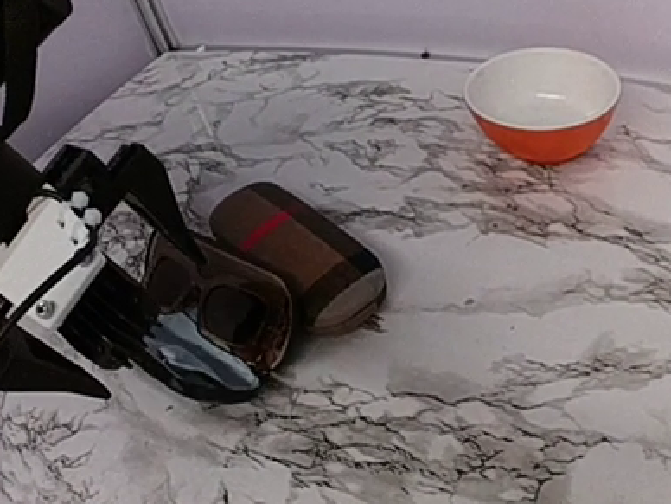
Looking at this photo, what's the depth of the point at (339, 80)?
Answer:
60.6 centimeters
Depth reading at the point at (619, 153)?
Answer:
41.7 centimeters
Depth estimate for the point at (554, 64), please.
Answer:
43.9 centimeters
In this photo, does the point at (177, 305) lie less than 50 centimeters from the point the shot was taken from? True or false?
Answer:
true
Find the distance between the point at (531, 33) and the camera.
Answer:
54.5 centimeters
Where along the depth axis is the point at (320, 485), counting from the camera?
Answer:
29.9 centimeters
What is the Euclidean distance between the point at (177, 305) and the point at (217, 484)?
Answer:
11.9 centimeters
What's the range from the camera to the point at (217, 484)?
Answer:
31.5 centimeters
